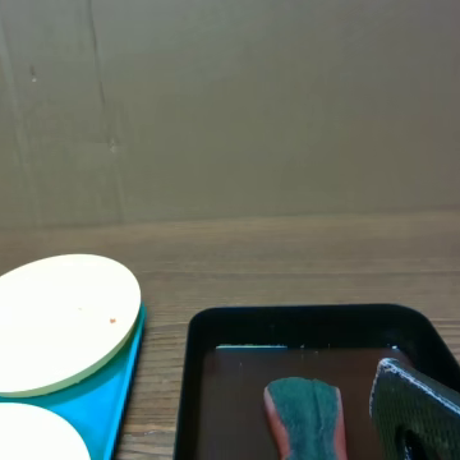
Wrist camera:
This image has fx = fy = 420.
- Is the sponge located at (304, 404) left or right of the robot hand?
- Right.
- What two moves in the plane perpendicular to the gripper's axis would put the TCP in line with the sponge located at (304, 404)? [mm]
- Right by 88 millimeters, down by 149 millimeters.
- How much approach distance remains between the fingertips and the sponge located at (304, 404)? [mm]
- 129 millimeters.
